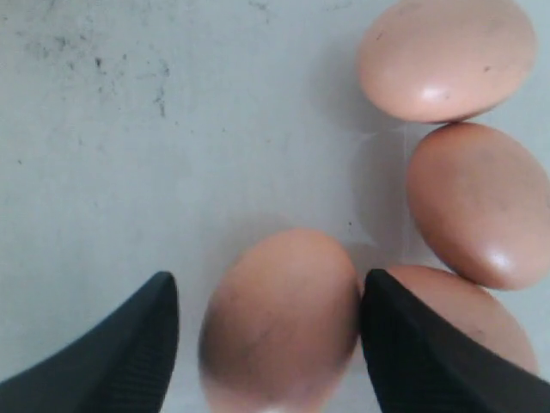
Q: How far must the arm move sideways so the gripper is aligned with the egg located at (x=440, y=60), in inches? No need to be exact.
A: right 2 in
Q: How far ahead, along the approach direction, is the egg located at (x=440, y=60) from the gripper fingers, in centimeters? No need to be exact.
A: about 2 cm
